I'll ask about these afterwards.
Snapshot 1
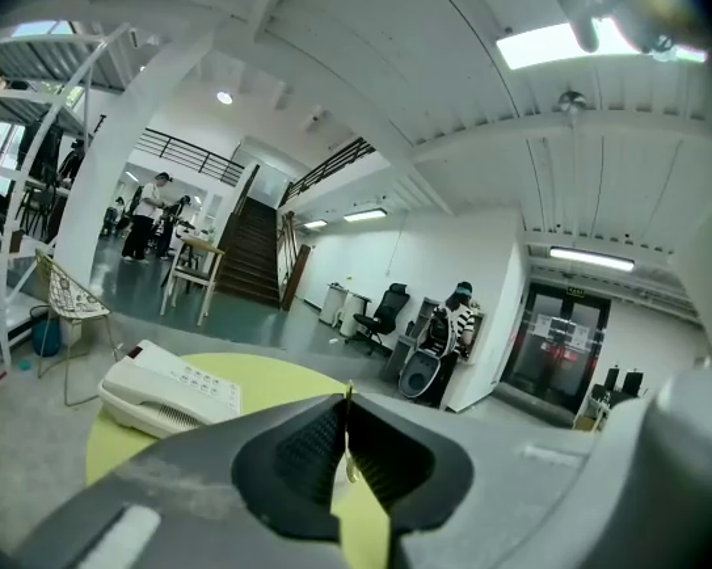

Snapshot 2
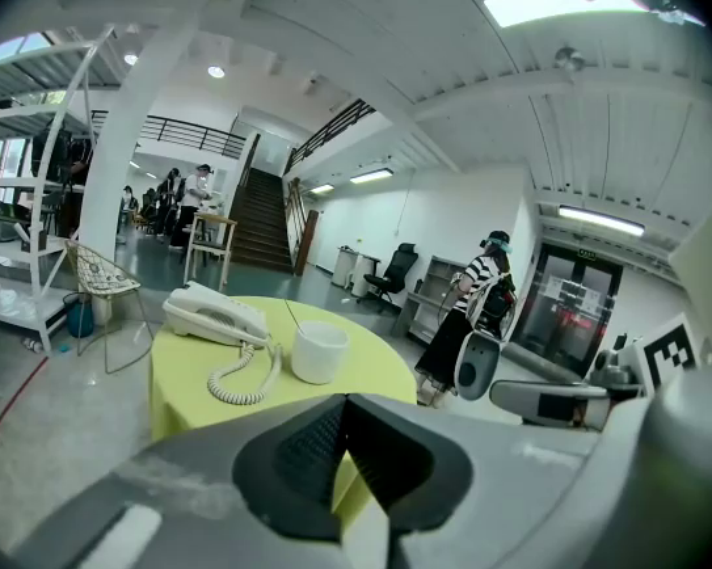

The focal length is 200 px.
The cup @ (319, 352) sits 1.0 feet from the camera.
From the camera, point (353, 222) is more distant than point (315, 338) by 12.7 feet.
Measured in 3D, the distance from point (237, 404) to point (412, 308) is 8.9 feet.
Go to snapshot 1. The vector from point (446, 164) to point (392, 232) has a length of 5.2 feet.
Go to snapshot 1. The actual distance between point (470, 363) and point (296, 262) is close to 9.7 feet.
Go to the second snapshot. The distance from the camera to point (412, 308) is 9.0 feet.
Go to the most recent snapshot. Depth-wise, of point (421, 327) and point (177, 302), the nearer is point (177, 302).
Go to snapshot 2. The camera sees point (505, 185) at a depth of 6.9 feet.
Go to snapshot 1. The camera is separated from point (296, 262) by 10.9 feet.
